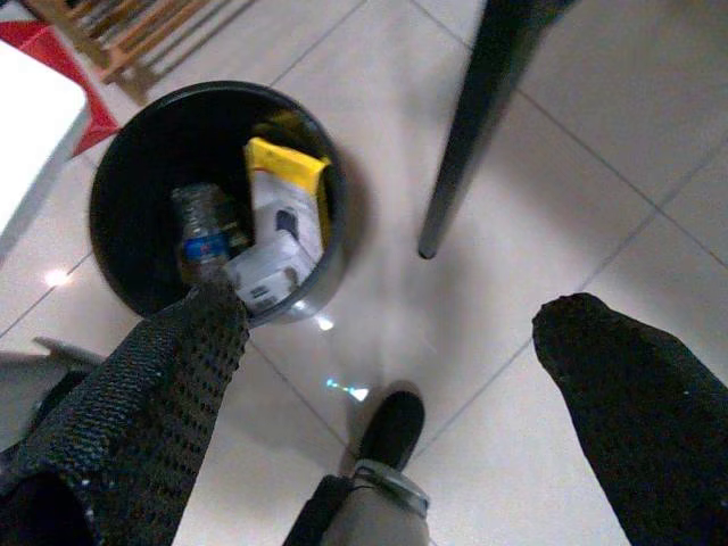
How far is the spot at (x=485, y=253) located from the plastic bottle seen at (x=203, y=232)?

14.9 in

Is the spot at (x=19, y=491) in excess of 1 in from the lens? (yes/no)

Yes

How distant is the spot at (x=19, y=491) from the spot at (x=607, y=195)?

28.5 in

